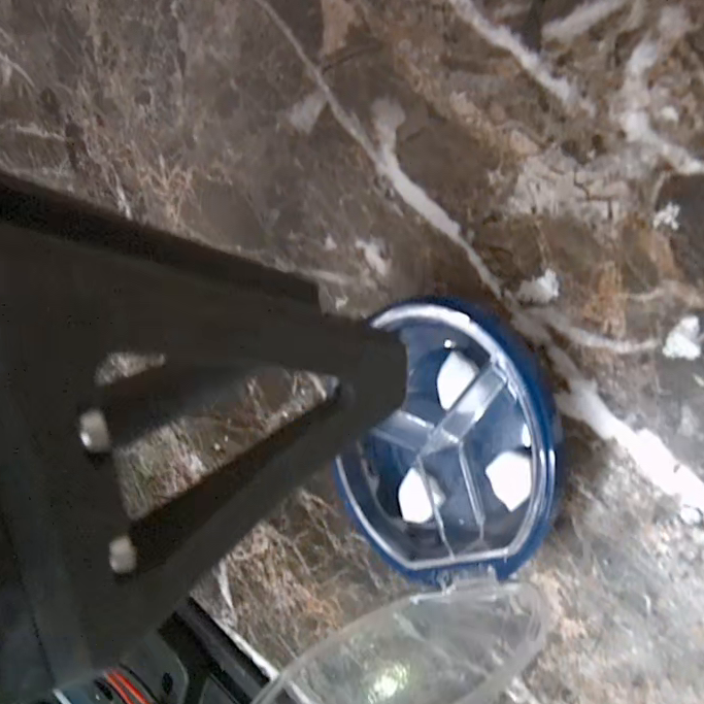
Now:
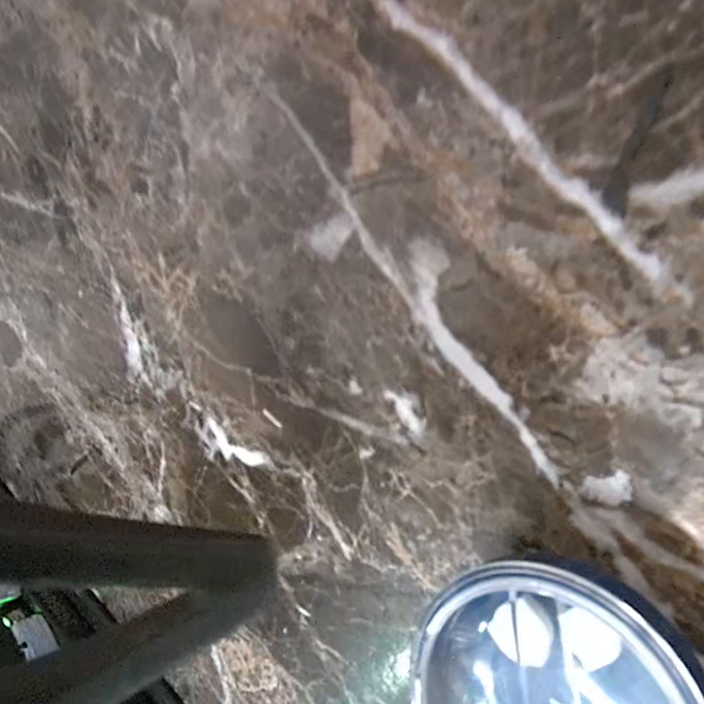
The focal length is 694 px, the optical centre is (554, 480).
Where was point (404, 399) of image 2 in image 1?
[372, 245]
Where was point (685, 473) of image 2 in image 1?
[599, 260]
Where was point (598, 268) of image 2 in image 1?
[522, 98]
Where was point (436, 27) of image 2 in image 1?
out of view
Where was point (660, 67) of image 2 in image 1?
out of view
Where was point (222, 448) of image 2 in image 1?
hidden
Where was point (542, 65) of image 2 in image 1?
out of view
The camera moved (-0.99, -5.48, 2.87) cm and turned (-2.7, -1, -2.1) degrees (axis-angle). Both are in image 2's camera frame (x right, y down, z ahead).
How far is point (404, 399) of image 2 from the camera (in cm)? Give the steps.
Match in image 1: (372, 245)
Lens distortion: small, but non-square pixels can throw off triangulation
Estimated depth: about 16.4 cm
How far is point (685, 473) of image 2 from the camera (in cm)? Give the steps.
Match in image 1: (599, 260)
Lens distortion: small, but non-square pixels can throw off triangulation
Estimated depth: about 13.4 cm
